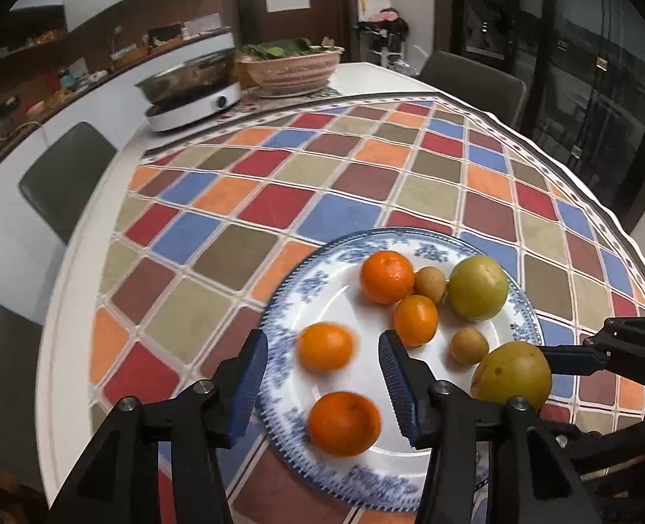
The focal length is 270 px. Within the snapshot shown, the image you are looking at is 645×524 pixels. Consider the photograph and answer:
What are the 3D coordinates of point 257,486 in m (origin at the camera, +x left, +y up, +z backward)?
(0.042, -0.142, -0.123)

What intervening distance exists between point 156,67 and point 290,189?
164.4 cm

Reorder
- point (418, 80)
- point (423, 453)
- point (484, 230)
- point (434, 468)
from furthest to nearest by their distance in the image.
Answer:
point (418, 80), point (484, 230), point (423, 453), point (434, 468)

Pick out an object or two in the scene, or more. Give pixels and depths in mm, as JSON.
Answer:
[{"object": "blue-and-white plate", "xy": [308, 290], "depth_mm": 203}, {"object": "checkered cloth", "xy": [326, 175], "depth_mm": 315}, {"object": "induction cooker", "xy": [192, 92], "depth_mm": 454}, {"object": "yellow-green pear-like fruit", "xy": [512, 375], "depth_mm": 103}]

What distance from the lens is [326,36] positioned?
1.636 meters

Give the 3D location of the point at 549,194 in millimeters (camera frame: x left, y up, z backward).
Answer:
(-337, 103, -286)

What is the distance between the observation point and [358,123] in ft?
1.360

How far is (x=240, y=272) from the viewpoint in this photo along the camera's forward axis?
232 millimetres

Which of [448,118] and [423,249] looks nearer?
[423,249]

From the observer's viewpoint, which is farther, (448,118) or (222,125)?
(222,125)

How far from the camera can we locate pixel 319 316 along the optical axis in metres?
0.193

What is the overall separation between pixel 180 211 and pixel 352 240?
0.717 ft

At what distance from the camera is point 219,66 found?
43.2 centimetres

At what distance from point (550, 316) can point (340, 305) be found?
0.195 m

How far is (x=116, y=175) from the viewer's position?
409mm

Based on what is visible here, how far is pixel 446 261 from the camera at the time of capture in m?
0.212

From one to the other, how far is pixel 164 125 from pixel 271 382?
587 millimetres

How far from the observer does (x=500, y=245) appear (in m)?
0.229
